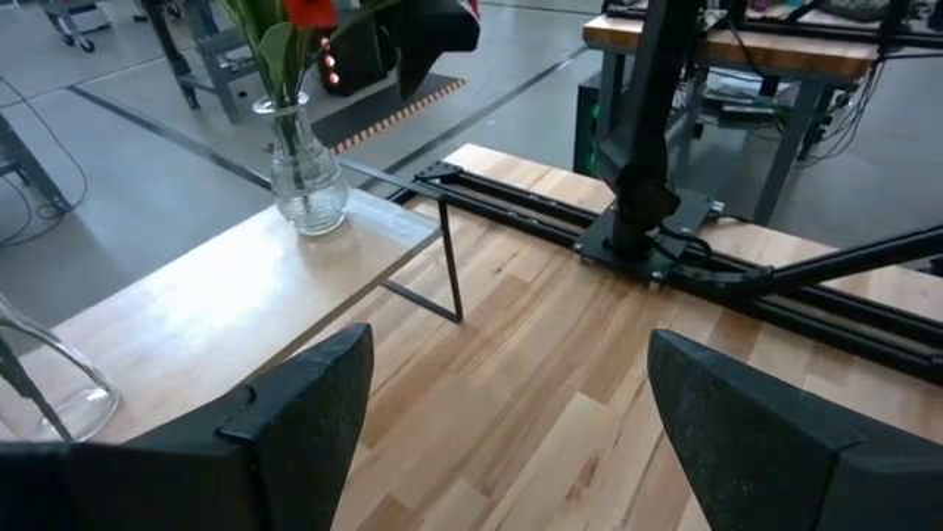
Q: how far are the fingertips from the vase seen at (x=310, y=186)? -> Close to 0.381 m.
